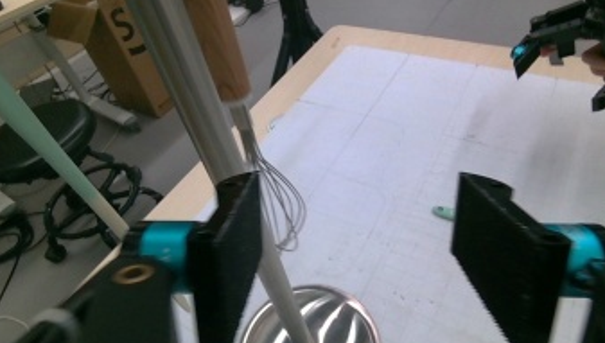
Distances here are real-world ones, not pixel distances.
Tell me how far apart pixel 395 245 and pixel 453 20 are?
186.2cm

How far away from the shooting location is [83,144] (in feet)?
3.651

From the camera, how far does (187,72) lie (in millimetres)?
154

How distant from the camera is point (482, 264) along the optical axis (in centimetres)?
8.8

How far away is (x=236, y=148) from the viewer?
18.8cm

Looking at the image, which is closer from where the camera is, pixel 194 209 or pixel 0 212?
pixel 194 209

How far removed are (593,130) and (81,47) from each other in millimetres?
2672

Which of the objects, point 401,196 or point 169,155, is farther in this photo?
point 169,155

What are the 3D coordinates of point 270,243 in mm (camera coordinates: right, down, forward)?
(-21, 47, 256)

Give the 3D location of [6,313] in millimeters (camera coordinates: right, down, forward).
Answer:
(-920, 443, 1240)

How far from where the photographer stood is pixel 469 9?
201.7 centimetres

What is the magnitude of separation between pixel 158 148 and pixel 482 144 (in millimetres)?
1437

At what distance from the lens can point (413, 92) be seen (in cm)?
64.7

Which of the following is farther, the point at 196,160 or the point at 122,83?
the point at 122,83

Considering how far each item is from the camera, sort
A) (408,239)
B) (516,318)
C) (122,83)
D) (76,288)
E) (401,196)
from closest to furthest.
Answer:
(516,318), (408,239), (401,196), (76,288), (122,83)

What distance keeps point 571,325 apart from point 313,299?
0.258 metres

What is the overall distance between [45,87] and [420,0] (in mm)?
2085

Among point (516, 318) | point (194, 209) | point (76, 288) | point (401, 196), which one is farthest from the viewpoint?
point (76, 288)

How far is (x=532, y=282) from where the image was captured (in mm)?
69

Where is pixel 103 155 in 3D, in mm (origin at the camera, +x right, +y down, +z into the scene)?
(-625, -50, 1258)

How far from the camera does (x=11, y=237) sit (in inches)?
57.50

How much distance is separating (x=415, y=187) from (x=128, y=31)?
147.1 centimetres

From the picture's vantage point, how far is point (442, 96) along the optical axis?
2.060ft
